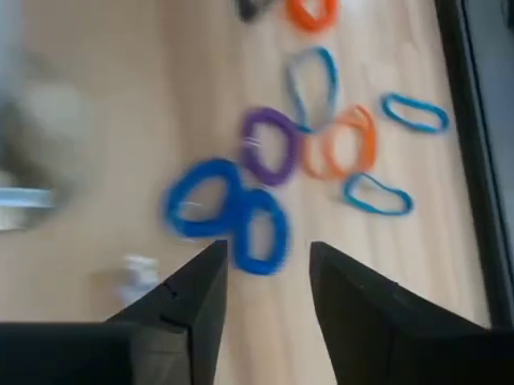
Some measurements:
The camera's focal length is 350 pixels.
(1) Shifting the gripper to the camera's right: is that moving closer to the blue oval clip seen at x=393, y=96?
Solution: Yes.
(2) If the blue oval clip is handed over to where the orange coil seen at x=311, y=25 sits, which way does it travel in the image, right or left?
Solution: Left.
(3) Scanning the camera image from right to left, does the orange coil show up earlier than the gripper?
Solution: Yes.
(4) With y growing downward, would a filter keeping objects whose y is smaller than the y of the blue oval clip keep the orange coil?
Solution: Yes.
